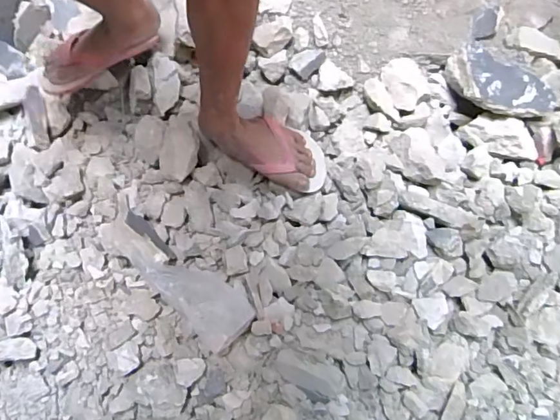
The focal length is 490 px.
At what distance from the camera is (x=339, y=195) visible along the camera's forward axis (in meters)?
0.927

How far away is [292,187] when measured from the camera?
0.876 metres

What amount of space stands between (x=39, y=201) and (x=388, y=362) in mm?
702

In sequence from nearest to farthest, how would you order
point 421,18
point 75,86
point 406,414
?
point 406,414, point 75,86, point 421,18

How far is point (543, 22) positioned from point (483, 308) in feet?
2.003

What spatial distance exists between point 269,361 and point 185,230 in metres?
0.282

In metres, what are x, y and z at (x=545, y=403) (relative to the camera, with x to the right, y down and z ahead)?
(0.443, 0.323, 0.829)

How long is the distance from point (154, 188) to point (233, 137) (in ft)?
0.781

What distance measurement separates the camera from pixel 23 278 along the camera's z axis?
0.881 metres

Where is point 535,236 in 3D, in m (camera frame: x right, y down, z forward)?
(0.468, 0.048, 0.910)

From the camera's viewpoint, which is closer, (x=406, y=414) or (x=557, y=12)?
(x=406, y=414)

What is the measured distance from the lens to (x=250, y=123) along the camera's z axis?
879 millimetres

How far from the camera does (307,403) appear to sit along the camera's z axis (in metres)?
0.845

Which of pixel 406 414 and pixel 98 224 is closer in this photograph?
pixel 406 414

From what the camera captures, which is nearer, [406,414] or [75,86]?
[406,414]

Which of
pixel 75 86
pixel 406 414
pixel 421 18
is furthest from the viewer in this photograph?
pixel 421 18

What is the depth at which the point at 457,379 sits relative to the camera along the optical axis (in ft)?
2.738

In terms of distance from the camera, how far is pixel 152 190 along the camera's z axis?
0.979m

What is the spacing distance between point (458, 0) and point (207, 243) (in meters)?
0.711

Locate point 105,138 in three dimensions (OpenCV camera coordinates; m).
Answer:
(-0.349, -0.144, 0.975)

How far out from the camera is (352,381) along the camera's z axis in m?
0.831

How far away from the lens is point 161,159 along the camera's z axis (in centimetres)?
93.1

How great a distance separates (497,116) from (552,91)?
14.3 cm
